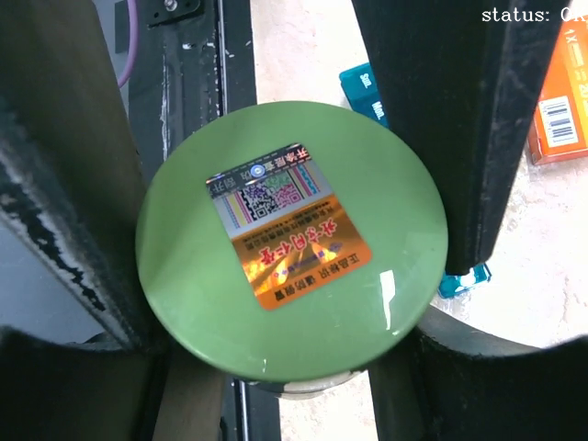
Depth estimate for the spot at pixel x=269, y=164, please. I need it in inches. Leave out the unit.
2.5
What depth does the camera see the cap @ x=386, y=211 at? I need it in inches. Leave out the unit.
2.3
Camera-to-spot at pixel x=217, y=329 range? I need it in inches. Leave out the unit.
2.0
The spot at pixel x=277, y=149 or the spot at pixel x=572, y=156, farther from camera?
spot at pixel x=572, y=156
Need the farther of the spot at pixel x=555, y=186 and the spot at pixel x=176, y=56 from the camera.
spot at pixel x=176, y=56
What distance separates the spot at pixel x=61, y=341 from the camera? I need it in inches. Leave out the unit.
15.0
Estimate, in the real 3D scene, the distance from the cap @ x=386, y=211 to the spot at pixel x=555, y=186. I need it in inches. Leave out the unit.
11.1
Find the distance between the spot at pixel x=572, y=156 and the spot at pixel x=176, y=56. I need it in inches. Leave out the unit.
15.0
